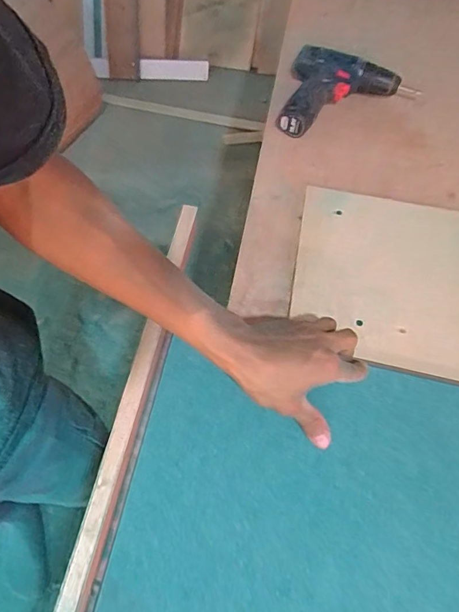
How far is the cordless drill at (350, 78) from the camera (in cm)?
71.7
